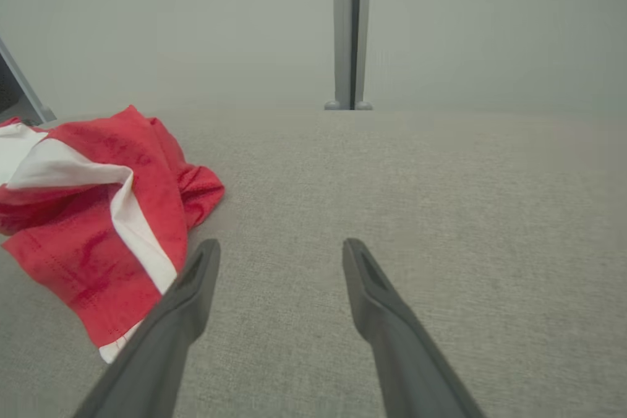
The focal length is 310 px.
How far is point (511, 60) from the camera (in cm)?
56.6
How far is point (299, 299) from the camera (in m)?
0.206
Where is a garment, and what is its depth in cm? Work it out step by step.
Pixel: (104, 199)
Edges: (43, 284), (178, 144)
Size in the image = √((178 - 43)² + (284 - 144)²) = 194 px
True size ≈ 14.3 cm
Depth = focal length · true size / size in the image = 310 · 14.3 / 194 = 22.9 cm
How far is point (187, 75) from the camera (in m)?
0.795
